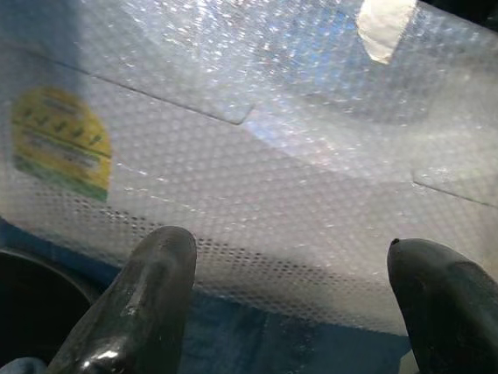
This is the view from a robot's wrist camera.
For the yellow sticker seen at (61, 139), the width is 8 cm.
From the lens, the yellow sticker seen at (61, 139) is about 27 cm away.
